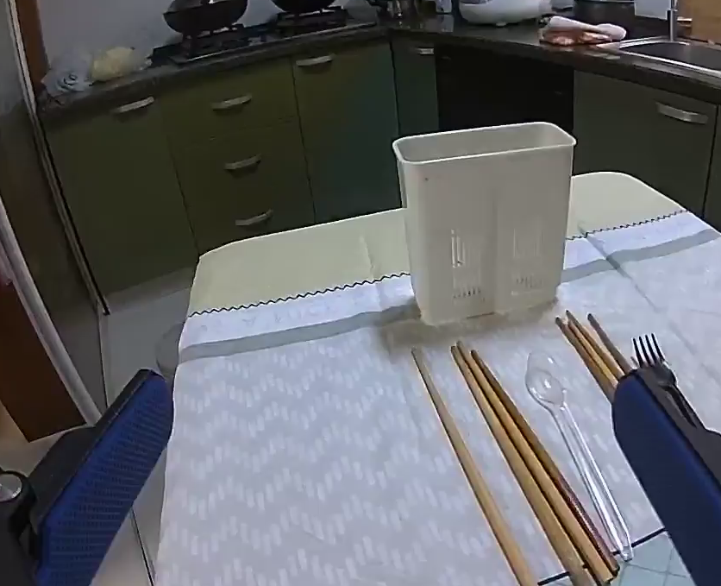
<question>How far apart are pixel (x=527, y=322) and pixel (x=293, y=318) in real space, point to point (meters)?</question>
<answer>0.218</answer>
<question>Pixel (x=403, y=261) or pixel (x=527, y=322): which one is farther away from the camera?</question>
<answer>pixel (x=403, y=261)</answer>
<question>I'm wondering how far pixel (x=570, y=374) is from pixel (x=59, y=35). (in meters)</question>
<answer>2.169</answer>
<question>Which is the far one, pixel (x=714, y=0) or pixel (x=570, y=374)?</question>
<answer>pixel (x=714, y=0)</answer>
